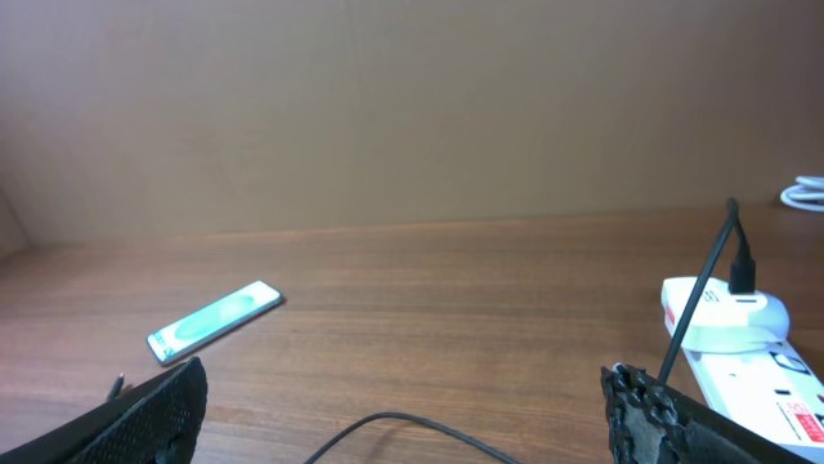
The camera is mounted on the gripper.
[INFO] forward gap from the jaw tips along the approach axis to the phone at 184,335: 29.7 centimetres
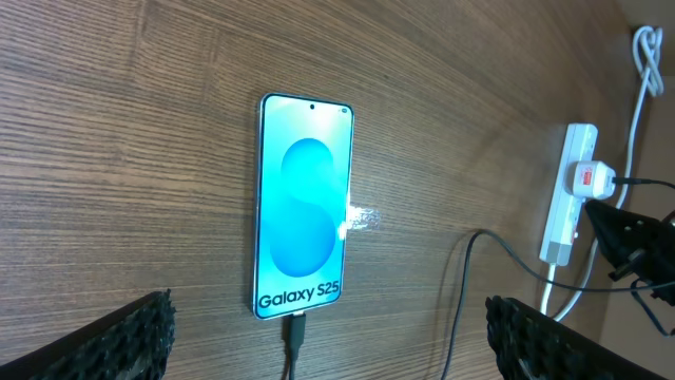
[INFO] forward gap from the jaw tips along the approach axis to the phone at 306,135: 14.5 centimetres
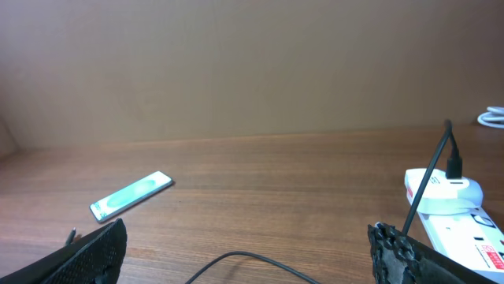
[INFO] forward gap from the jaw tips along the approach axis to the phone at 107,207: 28.9 centimetres
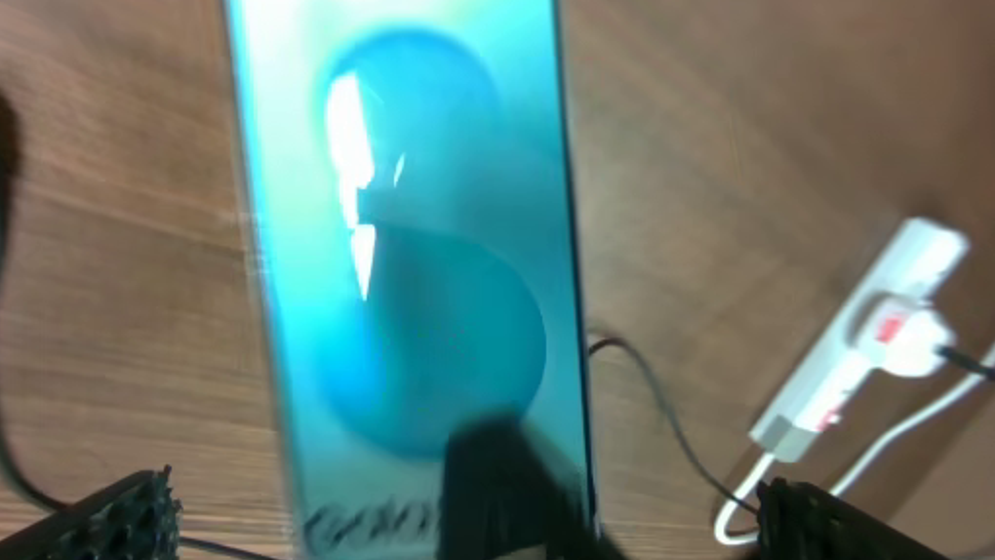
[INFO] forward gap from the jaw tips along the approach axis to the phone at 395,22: 7.1 centimetres
